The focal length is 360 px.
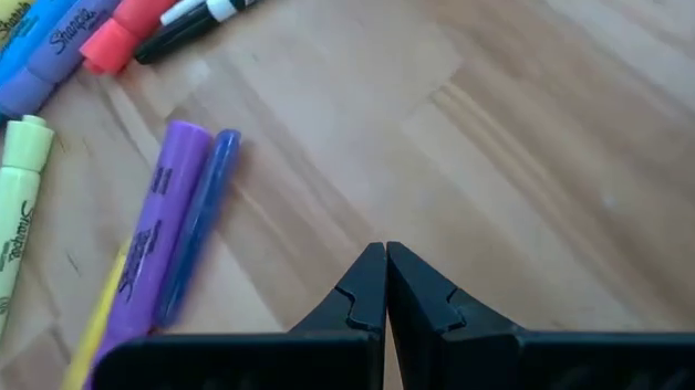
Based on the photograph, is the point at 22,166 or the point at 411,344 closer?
the point at 411,344

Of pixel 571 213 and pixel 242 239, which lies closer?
pixel 571 213

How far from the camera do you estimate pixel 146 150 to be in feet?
0.590

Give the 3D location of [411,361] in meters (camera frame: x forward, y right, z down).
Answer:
(0.076, 0.014, 0.036)

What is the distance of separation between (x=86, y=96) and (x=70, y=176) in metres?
0.045

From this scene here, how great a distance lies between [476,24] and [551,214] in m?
0.082

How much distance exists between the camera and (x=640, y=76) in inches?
4.93

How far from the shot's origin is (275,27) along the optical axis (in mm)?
173

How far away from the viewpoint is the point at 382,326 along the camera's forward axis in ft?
0.207

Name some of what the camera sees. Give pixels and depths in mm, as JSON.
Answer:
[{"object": "purple marker", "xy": [157, 234], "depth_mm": 150}]

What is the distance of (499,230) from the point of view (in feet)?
0.421

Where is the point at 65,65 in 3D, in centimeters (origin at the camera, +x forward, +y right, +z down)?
(19.5, -15.2, -7.0)

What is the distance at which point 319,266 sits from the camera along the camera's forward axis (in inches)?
5.67

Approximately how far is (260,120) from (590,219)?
13.8 centimetres

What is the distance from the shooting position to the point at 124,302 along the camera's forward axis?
0.148 meters

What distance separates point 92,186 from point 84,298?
0.184 ft

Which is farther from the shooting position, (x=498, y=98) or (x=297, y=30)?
(x=297, y=30)

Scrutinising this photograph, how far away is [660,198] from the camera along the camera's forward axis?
0.116 metres
